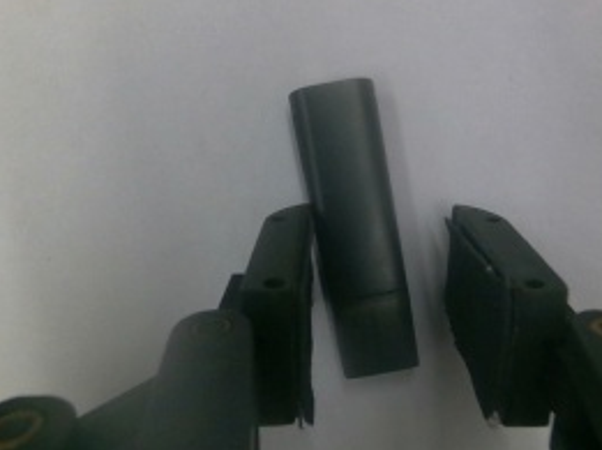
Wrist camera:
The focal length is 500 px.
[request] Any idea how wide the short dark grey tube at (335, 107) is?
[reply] Roughly 0.6 inches.
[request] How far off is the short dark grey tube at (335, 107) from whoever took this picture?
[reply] 3.5 inches or so.
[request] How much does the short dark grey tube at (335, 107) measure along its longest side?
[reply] Around 2.1 inches, longest side.
